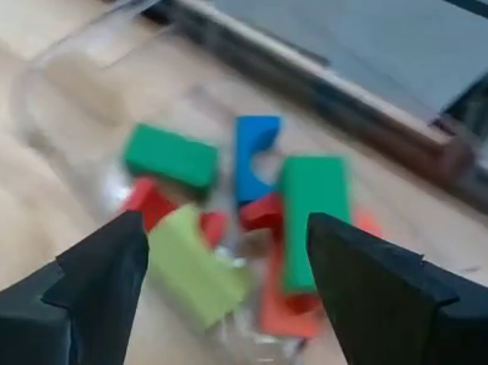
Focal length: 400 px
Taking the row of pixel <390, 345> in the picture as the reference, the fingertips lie above it.
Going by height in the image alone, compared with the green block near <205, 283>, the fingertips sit higher.
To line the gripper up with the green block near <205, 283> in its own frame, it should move 0.5cm left and 8.5cm down.
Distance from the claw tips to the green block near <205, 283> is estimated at 12.0cm.
